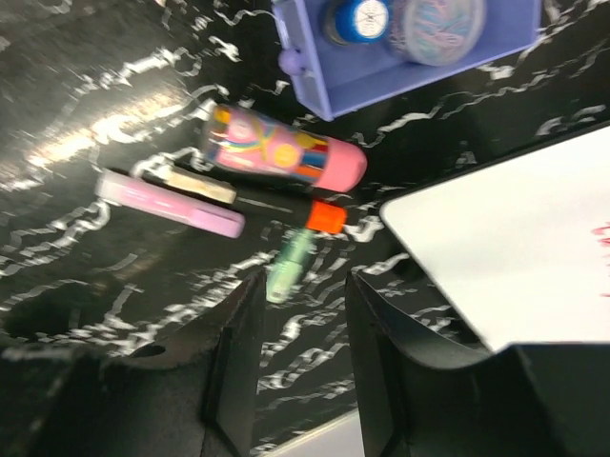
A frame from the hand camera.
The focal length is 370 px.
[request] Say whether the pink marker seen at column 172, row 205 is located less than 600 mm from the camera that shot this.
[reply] Yes
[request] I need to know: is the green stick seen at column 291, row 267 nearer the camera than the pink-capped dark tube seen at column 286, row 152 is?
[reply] No
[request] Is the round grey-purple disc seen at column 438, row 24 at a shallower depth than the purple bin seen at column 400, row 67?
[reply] Yes
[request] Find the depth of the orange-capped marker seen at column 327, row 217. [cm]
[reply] 34.8 cm
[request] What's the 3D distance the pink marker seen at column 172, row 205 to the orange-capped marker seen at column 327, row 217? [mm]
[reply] 137 mm
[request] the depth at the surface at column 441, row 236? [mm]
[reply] 348 mm
